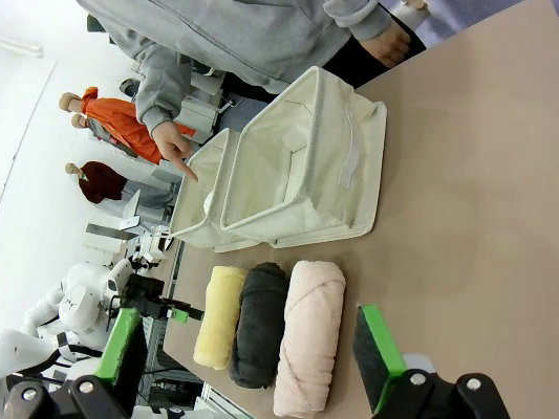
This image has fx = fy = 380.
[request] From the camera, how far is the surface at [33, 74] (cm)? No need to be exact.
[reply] 423cm.
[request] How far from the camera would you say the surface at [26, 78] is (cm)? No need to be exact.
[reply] 416cm.
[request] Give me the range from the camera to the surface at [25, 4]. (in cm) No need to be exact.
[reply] 339cm.
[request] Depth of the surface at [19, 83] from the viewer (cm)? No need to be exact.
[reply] 408cm.
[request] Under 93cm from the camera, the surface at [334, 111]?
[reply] Yes.
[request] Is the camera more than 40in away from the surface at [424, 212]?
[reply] No.
